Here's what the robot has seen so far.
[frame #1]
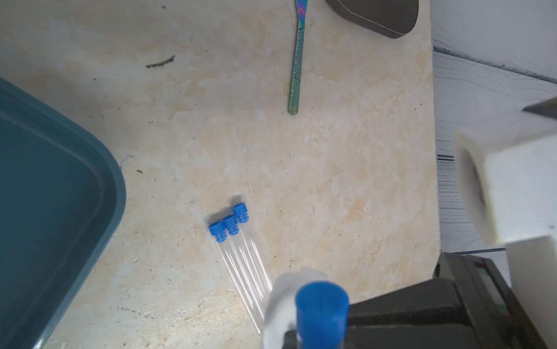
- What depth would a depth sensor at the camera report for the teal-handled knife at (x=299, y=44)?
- About 0.369 m.
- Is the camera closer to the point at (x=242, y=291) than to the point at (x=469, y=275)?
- No
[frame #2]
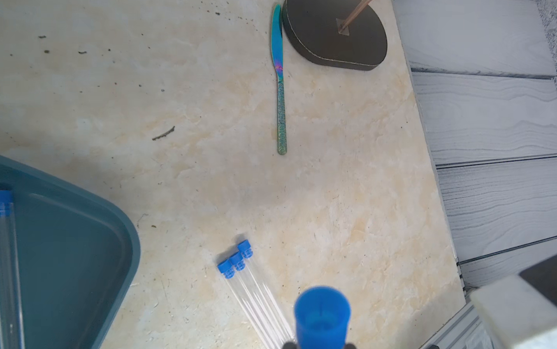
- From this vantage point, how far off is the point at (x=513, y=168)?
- 0.500 m, roughly.
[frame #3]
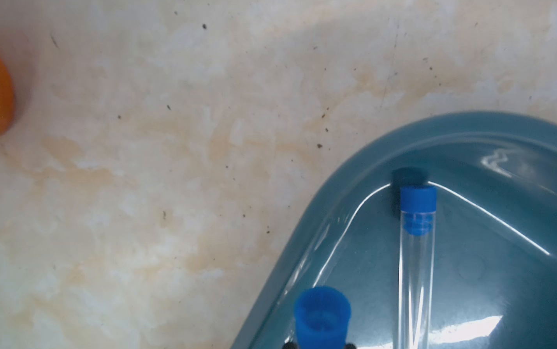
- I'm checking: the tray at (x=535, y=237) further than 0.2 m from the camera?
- No
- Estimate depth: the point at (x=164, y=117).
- That's 0.146 m.
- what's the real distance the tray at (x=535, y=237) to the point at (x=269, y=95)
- Just about 0.138 m.
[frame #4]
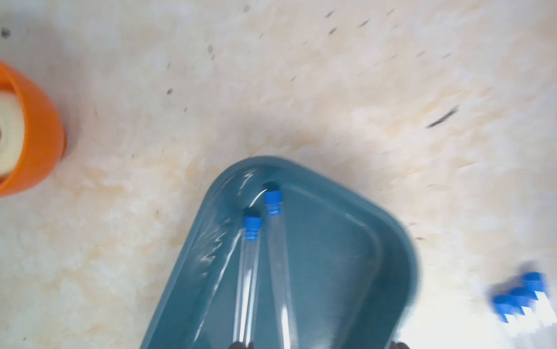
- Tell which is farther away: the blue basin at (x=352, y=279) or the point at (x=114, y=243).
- I think the point at (x=114, y=243).
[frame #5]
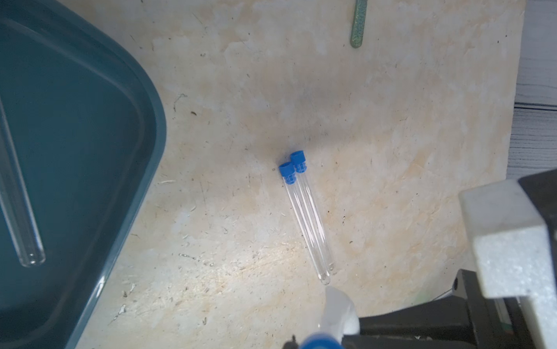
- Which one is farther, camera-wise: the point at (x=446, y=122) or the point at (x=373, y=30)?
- The point at (x=446, y=122).
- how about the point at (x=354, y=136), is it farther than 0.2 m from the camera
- Yes
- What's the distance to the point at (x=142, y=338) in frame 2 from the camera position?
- The point at (x=142, y=338) in frame 2 sits about 0.286 m away.
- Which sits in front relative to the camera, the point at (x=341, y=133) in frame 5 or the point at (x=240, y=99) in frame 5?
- The point at (x=240, y=99) in frame 5 is in front.
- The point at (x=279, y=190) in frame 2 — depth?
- Its depth is about 0.388 m.
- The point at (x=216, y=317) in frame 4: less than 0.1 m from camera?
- No
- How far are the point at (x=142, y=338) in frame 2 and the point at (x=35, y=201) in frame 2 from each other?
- 0.163 m
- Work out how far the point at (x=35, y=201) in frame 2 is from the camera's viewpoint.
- Close to 0.276 m.
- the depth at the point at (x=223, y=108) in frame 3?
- It's roughly 0.139 m from the lens.
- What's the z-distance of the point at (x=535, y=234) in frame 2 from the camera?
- 0.488 m, roughly.
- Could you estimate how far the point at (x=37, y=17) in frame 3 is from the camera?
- It's roughly 0.159 m from the lens.
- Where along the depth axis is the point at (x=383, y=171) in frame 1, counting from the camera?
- About 0.457 m.
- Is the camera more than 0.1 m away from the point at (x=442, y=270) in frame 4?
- Yes
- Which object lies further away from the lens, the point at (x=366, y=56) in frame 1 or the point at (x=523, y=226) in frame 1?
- That's the point at (x=366, y=56) in frame 1.
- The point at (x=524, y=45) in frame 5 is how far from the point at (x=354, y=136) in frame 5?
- I'd say 0.420 m.
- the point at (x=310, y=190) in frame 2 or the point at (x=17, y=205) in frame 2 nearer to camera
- It looks like the point at (x=17, y=205) in frame 2 is nearer.
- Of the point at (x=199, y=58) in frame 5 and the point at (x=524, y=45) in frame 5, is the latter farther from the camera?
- Yes
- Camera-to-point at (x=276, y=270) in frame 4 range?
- That's 0.231 m.
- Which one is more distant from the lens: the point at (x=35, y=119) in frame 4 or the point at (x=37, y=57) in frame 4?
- The point at (x=37, y=57) in frame 4, I'd say.
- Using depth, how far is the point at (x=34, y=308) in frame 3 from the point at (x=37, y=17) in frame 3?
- About 0.153 m apart.
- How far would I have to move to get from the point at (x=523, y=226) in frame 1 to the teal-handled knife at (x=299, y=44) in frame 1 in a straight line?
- Straight line: 0.360 m.
